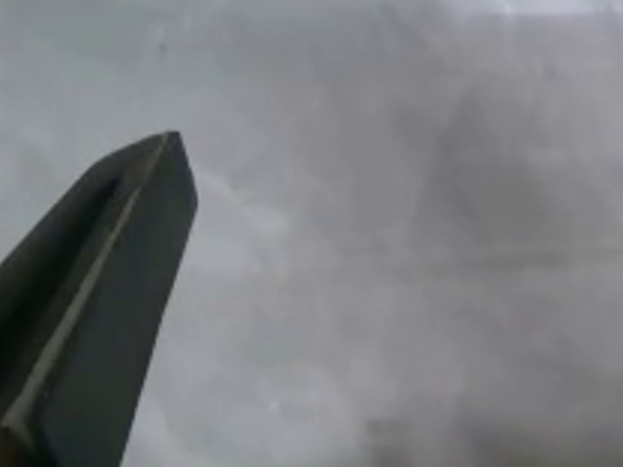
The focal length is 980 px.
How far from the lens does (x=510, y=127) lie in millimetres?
800

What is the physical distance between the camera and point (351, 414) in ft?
2.39

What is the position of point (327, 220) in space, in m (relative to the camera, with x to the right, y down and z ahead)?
(0.015, -0.011, 0.770)

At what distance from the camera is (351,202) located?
0.78m

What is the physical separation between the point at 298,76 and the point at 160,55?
0.11m

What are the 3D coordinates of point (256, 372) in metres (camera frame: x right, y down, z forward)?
(-0.037, 0.101, 0.735)

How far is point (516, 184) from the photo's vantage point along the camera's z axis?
31.07 inches

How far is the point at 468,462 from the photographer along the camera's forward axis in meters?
0.73

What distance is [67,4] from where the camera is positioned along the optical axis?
0.80 m

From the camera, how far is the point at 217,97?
31.04 inches

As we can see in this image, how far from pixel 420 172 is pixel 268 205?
0.405 ft

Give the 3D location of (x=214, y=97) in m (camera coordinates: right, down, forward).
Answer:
(-0.072, -0.107, 0.788)

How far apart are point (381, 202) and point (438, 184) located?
1.93 inches

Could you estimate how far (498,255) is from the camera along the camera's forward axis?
2.534 feet

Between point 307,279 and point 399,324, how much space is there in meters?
0.08

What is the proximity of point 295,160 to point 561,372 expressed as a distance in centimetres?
26.6

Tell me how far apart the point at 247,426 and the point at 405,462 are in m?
0.12

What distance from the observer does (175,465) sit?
0.71 meters
